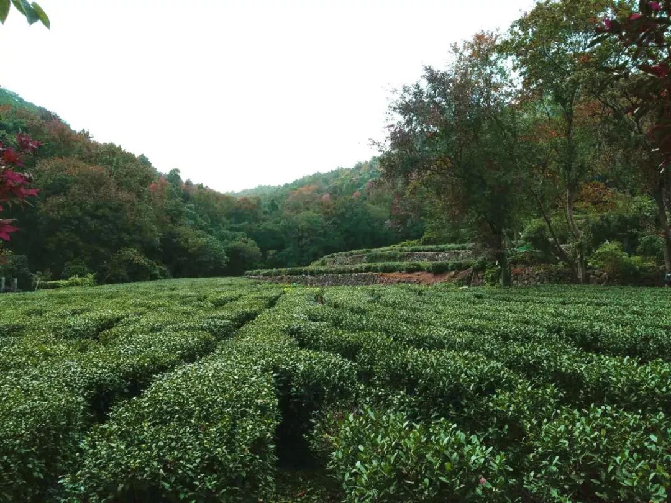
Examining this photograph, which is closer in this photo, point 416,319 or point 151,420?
point 151,420

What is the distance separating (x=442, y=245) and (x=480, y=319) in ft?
91.1

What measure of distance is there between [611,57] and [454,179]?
260 inches

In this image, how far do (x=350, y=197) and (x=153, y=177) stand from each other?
25143mm

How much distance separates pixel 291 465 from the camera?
4.18 m

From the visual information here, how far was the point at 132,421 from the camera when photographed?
3.13 meters

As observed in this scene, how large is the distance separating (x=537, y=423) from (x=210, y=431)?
90.2 inches

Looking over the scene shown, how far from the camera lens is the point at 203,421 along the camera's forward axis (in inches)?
121

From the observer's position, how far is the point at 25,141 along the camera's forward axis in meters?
2.88

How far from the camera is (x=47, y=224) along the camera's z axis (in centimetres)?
3303

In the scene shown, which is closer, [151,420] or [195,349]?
[151,420]

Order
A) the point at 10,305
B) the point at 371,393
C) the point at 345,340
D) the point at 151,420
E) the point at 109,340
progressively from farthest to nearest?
the point at 10,305, the point at 109,340, the point at 345,340, the point at 371,393, the point at 151,420

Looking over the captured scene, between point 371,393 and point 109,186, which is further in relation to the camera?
point 109,186

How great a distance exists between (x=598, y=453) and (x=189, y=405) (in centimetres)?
284

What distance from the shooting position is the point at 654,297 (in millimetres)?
11477

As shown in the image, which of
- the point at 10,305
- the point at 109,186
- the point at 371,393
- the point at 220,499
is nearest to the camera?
the point at 220,499

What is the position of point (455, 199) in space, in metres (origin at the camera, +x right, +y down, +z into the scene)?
(4.67, -2.04, 16.28)

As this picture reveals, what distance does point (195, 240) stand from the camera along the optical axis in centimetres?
4553

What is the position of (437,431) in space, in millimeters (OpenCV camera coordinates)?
(660, 1172, 2721)

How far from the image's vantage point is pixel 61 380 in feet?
13.1

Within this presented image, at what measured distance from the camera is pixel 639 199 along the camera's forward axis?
18.1 meters

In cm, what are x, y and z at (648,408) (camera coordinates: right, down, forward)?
(258, 129, 345)

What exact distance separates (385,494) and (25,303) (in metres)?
15.8
